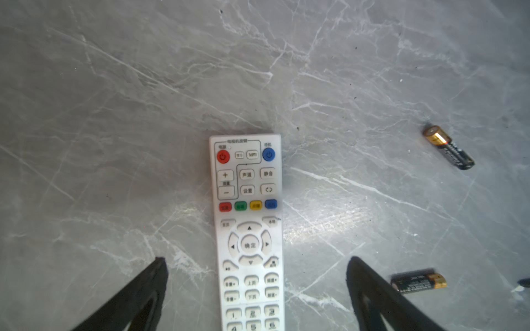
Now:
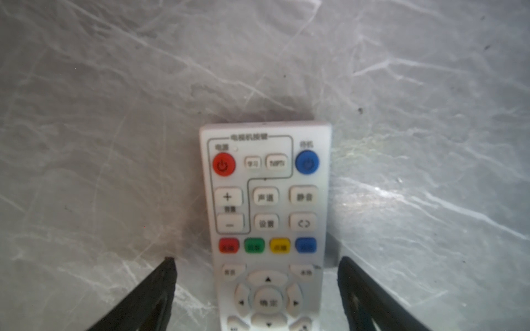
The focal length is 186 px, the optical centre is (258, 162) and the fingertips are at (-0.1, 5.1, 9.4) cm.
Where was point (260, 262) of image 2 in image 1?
[244, 217]
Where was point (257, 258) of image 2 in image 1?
[242, 214]
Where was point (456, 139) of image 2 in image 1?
[350, 144]
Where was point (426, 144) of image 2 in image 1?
[335, 147]
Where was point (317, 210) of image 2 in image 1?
[275, 181]
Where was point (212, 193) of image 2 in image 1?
[216, 173]
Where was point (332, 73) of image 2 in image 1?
[281, 109]
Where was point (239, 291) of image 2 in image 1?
[231, 238]
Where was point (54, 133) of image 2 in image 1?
[110, 142]
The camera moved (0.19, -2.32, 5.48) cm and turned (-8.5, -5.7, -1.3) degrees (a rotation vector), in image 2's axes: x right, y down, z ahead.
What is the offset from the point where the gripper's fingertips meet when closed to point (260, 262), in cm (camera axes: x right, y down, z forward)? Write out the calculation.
In image 1: (244, 217)
Lens distortion: small
With the camera's turn undone = (244, 217) rotated by (8.5, 5.7, 1.3) degrees = (262, 188)
Parallax in y = 188 - 262 = -74 px
Pixels from centre = 188 - 162 = 26 px
Depth = (focal length * move down - pixels from centre * move ahead) / parallax = (186 * (-2.32) - 26 * 5.48) / (-74) = (-431.52 - 142.48) / (-74) = -574 / (-74) = 7.8 cm
Right of the camera ~ 0.1 cm
Down from the camera ~ 3.9 cm
From the fingertips = (right, down, depth) - fingertips = (0.1, 3.9, 7.8) - (-0.1, 5.1, 9.4) = (0.2, -1.2, -1.6) cm
Would the fingertips close on that exact spot? maybe
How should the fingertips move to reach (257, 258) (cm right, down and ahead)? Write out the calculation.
In image 1: (242, 214)
Lens distortion: small
With the camera's turn undone = (242, 214) rotated by (8.5, 5.7, 1.3) degrees = (260, 185)
Parallax in y = 185 - 258 = -73 px
Pixels from centre = 185 - 162 = 23 px
Depth = (focal length * move down - pixels from centre * move ahead) / parallax = (186 * (-2.32) - 23 * 5.48) / (-73) = (-431.52 - 126.04) / (-73) = -557.56 / (-73) = 7.6 cm
Right of the camera ~ 0.0 cm
Down from the camera ~ 3.7 cm
From the fingertips = (right, down, depth) - fingertips = (0.0, 3.7, 7.6) - (-0.1, 5.1, 9.4) = (0.1, -1.4, -1.8) cm
Would the fingertips close on that exact spot? no
